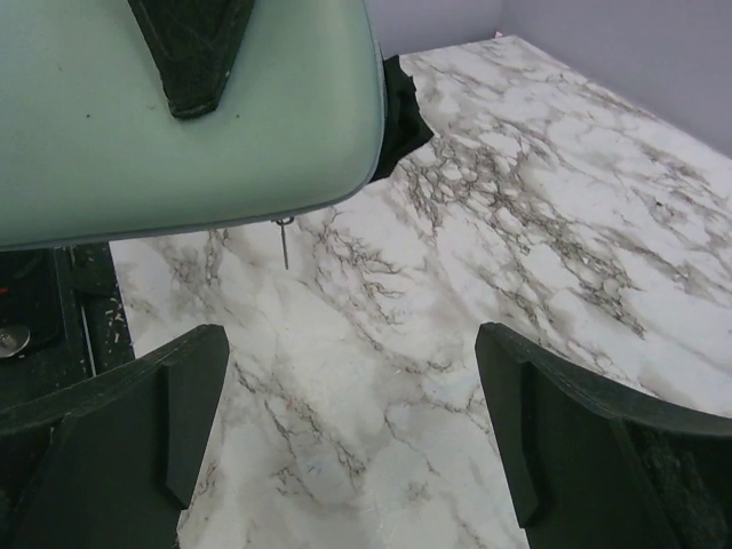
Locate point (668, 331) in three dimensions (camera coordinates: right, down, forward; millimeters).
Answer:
(257, 46, 381)

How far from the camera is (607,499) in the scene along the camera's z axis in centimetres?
6.9

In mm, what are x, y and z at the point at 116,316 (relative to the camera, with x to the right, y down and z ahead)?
(-208, 32, 366)

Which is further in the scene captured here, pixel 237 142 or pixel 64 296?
pixel 64 296

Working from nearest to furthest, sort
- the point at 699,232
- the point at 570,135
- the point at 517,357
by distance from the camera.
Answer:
1. the point at 517,357
2. the point at 699,232
3. the point at 570,135

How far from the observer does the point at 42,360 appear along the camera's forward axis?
0.335 metres

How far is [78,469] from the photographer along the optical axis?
0.074 m

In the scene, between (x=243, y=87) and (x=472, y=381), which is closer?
(x=243, y=87)

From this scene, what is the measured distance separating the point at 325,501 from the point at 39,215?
23.0 centimetres

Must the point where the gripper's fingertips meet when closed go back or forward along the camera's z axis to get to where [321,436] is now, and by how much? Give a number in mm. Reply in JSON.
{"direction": "forward", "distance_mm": 159}

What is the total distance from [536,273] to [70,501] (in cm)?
40.3

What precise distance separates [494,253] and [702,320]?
0.188 meters

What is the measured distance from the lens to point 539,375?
9.7 centimetres

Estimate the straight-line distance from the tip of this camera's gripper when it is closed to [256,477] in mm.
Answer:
190

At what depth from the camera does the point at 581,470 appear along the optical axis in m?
0.078

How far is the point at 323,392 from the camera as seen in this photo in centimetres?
33.0

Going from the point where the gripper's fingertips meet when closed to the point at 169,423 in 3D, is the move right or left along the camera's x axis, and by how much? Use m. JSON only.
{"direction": "left", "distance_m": 0.042}

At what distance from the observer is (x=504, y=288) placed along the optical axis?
15.89 inches

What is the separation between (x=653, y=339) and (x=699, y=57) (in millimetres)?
425

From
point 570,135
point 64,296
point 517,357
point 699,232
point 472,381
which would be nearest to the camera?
point 517,357

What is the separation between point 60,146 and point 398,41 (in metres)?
0.716

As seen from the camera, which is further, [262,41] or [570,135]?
[570,135]

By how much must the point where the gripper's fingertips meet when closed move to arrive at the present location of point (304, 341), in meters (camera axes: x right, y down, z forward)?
(-0.045, 0.031, 0.208)

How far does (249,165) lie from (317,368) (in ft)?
0.783

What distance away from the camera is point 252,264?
408 millimetres

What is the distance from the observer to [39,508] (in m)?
0.066

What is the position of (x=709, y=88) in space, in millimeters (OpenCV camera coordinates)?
(437, -241, 569)
